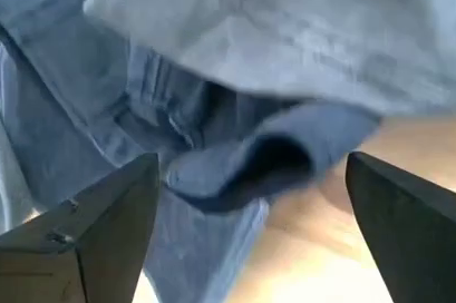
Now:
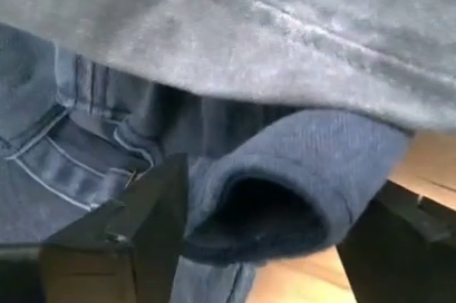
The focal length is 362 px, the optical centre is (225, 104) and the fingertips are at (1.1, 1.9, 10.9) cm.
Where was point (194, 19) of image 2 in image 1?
[241, 38]
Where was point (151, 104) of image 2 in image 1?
[200, 97]
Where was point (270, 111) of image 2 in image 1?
[287, 106]
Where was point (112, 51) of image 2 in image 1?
[184, 57]
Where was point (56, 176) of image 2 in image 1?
[116, 150]
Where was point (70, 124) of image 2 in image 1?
[130, 112]
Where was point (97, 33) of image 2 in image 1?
[177, 44]
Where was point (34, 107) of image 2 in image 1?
[107, 96]
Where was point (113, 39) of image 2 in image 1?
[186, 49]
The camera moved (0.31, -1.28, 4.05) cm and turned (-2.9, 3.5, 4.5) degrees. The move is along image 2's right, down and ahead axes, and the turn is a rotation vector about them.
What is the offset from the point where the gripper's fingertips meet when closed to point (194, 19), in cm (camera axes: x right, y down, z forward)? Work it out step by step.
Match in image 1: (241, 38)
Lens distortion: small
Without the rotation = (241, 38) rotated by (2.9, -3.5, -4.5) degrees = (213, 19)
Parallax in x = 213 - 194 = 19 px
Pixels from centre = 213 - 225 = -12 px
Depth = (focal length * move right - pixels from centre * move ahead) / parallax = (362 * 0.31 - (-12) * 4.05) / 19 = (112.22 - (-48.6)) / 19 = 160.82 / 19 = 8.5 cm
Right of the camera = (x - centre x) * depth / focal length = (194 - 225) * 8.5 / 362 = -0.7 cm
Down from the camera = (y - centre y) * depth / focal length = (19 - 104) * 8.5 / 362 = -2.0 cm
Offset = (right, down, depth) - fingertips = (-0.7, -2.0, 8.5) - (1.1, 1.9, 10.9) = (-1.8, -3.9, -2.4) cm
If I closed now, would that point be between the fingertips? no
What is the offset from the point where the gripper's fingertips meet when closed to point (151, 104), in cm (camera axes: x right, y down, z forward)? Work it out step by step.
Match in image 1: (200, 97)
Lens distortion: small
Without the rotation = (200, 97) rotated by (2.9, -3.5, -4.5) degrees = (176, 81)
Parallax in x = 176 - 151 = 25 px
Pixels from centre = 176 - 225 = -49 px
Depth = (focal length * move right - pixels from centre * move ahead) / parallax = (362 * 0.31 - (-49) * 4.05) / 25 = (112.22 - (-198.45)) / 25 = 310.67 / 25 = 12.4 cm
Right of the camera = (x - centre x) * depth / focal length = (151 - 225) * 12.4 / 362 = -2.5 cm
Down from the camera = (y - centre y) * depth / focal length = (104 - 104) * 12.4 / 362 = 0.0 cm
Offset = (right, down, depth) - fingertips = (-2.5, 0.0, 12.4) - (1.1, 1.9, 10.9) = (-3.6, -1.9, 1.5) cm
If I closed now, would that point be between the fingertips? no
